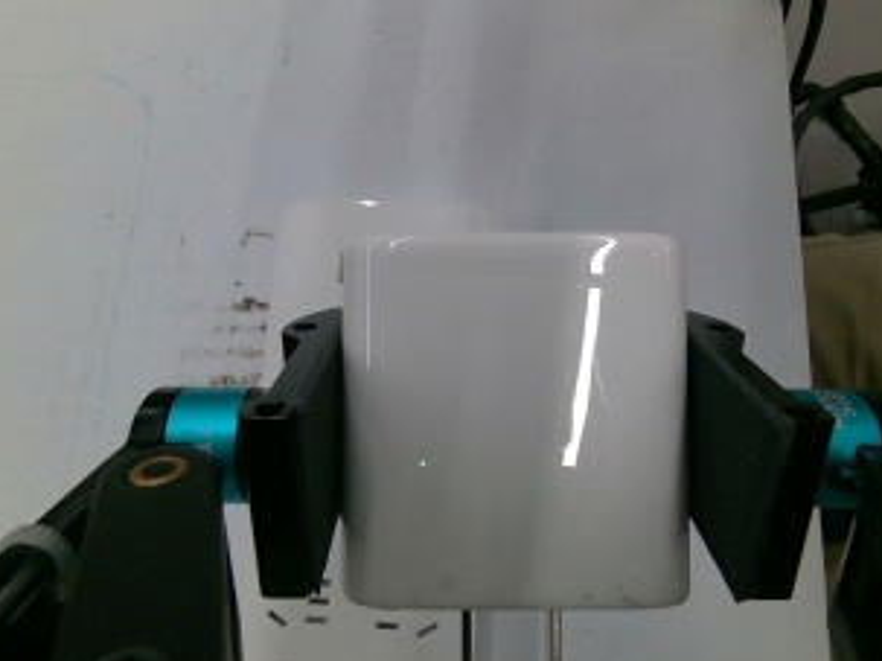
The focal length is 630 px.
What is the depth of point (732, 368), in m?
0.070
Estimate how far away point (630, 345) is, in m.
0.075
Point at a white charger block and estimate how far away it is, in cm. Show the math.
Pixel: (513, 327)
Edges: (515, 234), (515, 607)
Size in pixels = 607 - 234 = 373 px
True size ≈ 4.5 cm
Distance from the camera = focal length * true size / size in pixels = 630 * 4.5 / 373 = 7.6 cm
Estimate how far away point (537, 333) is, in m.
0.075
